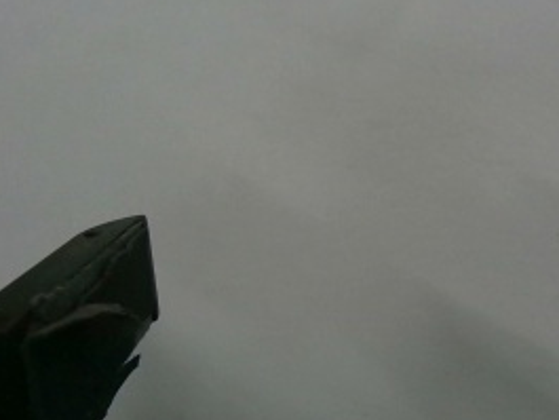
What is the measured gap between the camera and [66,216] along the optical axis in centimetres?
17.3

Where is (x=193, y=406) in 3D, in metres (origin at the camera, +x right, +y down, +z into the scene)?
(-0.025, 0.058, 0.139)

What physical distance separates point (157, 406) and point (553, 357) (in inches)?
4.61

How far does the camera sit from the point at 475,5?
6.98 inches

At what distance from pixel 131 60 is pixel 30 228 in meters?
0.08

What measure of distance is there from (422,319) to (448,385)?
2.0 centimetres

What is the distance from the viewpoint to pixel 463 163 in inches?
5.98

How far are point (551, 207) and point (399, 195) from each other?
1.95 inches

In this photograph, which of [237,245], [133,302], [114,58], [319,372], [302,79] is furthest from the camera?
[114,58]

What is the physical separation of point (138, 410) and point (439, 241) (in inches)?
4.15

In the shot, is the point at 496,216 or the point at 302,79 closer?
the point at 496,216

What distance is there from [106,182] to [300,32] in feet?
0.31

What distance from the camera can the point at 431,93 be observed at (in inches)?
6.49

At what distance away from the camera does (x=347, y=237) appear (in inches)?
5.89

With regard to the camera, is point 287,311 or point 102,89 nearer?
point 287,311

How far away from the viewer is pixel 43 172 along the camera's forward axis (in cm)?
18.2

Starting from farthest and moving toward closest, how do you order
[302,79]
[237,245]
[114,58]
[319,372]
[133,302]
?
[114,58] > [302,79] > [237,245] > [319,372] > [133,302]

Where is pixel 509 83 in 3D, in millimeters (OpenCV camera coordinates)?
(85, -47, 161)

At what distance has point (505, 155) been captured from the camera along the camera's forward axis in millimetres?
150

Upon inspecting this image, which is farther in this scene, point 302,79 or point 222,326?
point 302,79

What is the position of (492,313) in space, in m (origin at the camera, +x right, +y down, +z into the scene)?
(0.064, 0.031, 0.131)

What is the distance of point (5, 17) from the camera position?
0.22 m

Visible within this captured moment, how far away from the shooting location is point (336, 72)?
6.93 inches
